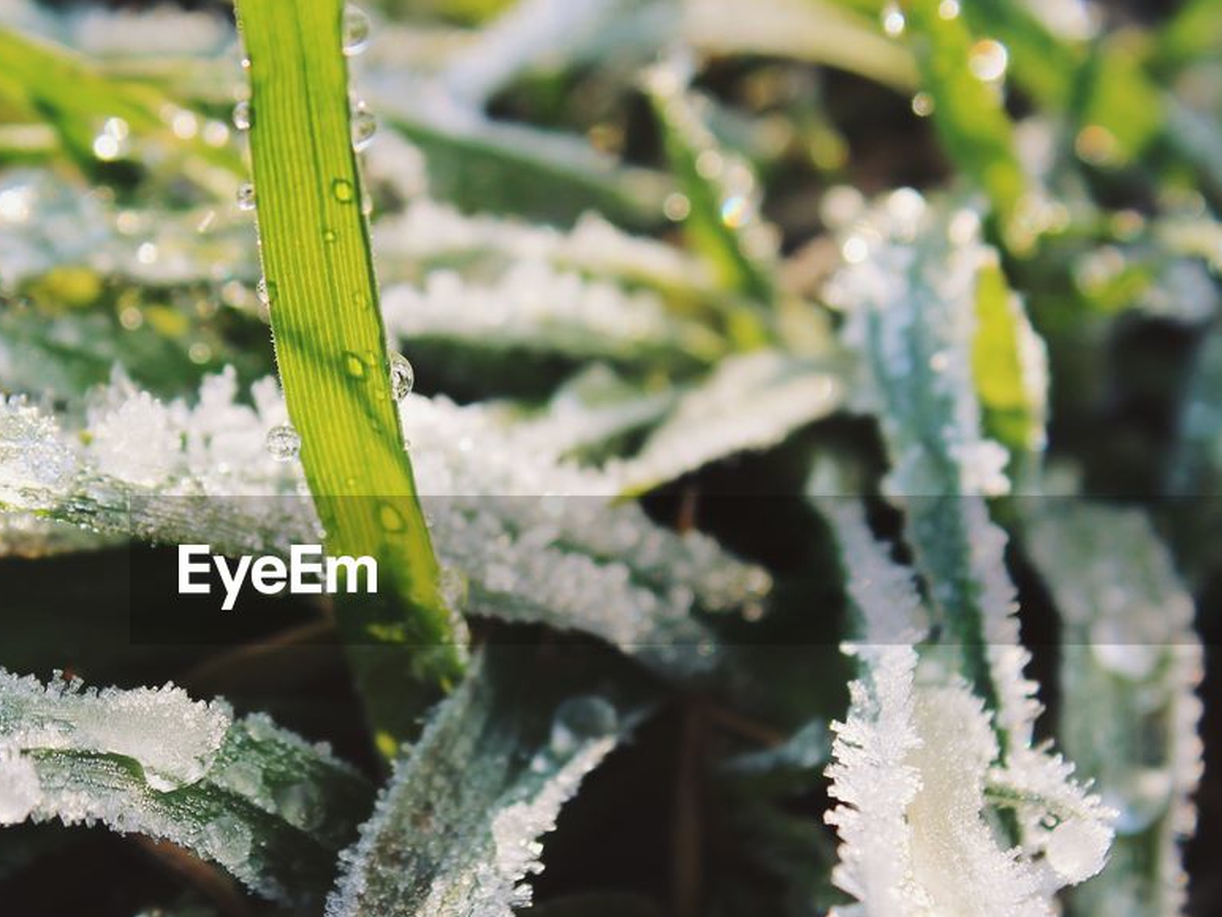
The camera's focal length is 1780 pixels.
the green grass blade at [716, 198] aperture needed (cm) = 0.4
